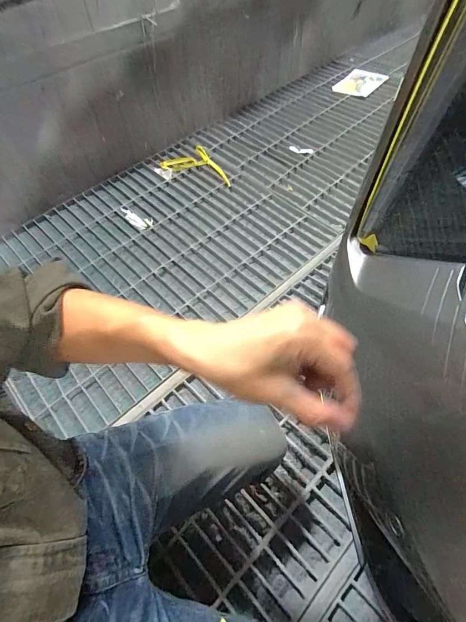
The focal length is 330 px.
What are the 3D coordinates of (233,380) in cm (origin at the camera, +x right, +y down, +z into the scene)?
(0.1, 5.0, 23.9)

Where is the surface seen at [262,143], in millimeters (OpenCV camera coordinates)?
(140, -792, 1551)

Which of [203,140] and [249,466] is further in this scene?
[203,140]

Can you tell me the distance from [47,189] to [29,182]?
0.216 ft

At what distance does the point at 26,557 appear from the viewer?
259mm

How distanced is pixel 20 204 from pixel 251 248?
34.13 inches

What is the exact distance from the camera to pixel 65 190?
1.29 m

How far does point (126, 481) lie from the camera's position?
48.0cm

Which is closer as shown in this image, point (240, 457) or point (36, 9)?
point (240, 457)

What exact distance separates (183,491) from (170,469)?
0.133 feet

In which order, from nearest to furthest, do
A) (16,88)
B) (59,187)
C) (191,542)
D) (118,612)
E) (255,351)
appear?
1. (255,351)
2. (118,612)
3. (191,542)
4. (16,88)
5. (59,187)

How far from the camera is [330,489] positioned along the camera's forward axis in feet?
2.50

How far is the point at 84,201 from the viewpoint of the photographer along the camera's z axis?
1.35m

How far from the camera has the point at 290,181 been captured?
1.42 metres

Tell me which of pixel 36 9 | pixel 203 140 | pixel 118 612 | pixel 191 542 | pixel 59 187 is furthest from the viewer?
pixel 203 140

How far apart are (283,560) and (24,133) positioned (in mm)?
1419

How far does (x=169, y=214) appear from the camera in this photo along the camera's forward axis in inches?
52.18

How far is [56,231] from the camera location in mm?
1274

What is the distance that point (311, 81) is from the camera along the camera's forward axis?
2.01m

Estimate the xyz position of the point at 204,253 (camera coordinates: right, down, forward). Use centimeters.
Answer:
(-10.7, -21.5, 122.6)

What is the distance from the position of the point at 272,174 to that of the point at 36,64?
0.90 metres

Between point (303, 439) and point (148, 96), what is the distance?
53.87 inches

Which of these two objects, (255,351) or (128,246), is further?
(128,246)
